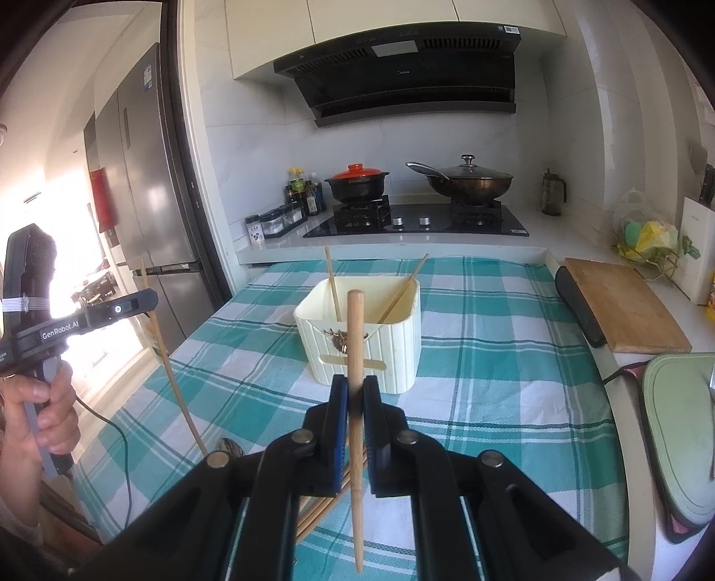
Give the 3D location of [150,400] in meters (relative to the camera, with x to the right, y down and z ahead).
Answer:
(-0.405, 0.182, 0.418)

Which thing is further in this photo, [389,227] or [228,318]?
[389,227]

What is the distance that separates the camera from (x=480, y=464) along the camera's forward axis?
66mm

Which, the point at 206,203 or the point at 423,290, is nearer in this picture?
the point at 423,290

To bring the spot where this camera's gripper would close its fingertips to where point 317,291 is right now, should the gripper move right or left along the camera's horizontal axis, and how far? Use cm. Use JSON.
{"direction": "left", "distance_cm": 5.8}

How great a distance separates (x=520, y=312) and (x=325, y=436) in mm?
524

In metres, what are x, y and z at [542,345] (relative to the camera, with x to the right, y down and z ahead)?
(0.326, 0.062, 0.389)

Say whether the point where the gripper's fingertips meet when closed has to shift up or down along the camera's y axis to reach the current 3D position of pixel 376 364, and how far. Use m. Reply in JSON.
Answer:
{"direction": "down", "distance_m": 0.036}

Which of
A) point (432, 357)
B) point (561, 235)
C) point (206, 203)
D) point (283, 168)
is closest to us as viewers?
point (432, 357)

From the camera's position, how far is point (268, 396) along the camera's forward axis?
1.344 ft

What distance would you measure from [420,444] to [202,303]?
125.0 cm

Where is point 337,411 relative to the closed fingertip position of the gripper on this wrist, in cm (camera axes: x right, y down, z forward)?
(-0.7, 0.0, -3.6)

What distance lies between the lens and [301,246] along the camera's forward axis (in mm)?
861

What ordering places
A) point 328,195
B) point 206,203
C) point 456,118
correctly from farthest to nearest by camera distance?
point 328,195 > point 456,118 > point 206,203

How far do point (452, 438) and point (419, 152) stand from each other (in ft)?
3.833

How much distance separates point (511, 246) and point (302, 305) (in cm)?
57.2

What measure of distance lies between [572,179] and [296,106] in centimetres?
129.3

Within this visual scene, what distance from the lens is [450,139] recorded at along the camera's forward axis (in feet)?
3.221

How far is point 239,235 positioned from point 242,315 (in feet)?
1.520

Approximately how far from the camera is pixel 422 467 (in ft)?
0.218

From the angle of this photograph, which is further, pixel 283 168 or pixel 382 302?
pixel 283 168

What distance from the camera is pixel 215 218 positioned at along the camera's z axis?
83.8cm

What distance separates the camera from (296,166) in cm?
125.9

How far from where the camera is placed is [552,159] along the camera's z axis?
2.722 ft

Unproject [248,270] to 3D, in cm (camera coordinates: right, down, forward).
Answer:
(-40.2, -15.1, 99.8)

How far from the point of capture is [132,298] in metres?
0.171

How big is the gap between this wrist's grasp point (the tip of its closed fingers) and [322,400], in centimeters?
28.4
